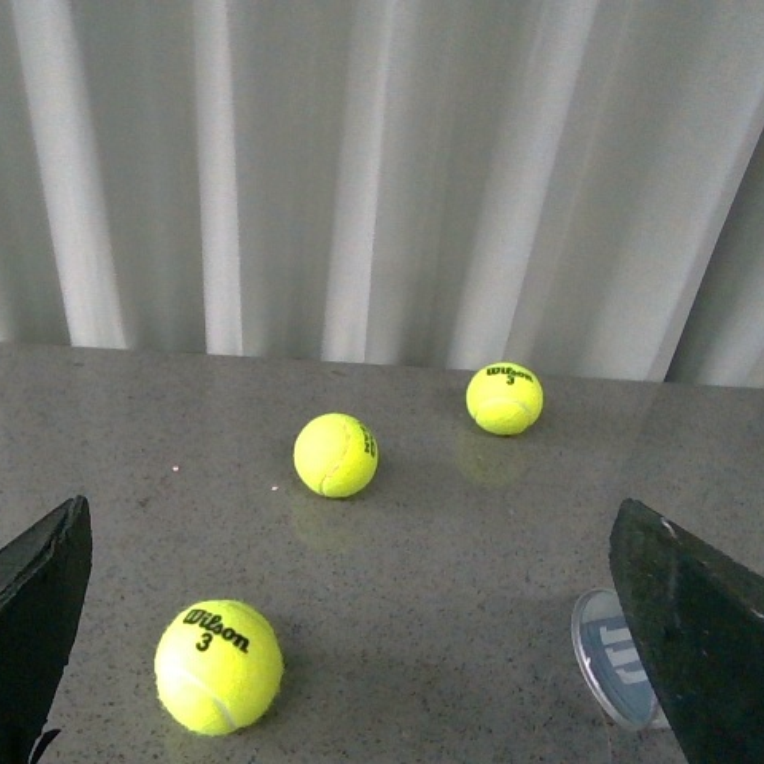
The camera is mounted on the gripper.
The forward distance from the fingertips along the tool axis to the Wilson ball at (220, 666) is 129 mm.
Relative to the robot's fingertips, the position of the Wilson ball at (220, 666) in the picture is lower.
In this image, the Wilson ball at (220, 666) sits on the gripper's left.
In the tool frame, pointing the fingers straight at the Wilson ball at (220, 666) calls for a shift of 42 mm to the left and 210 mm down.
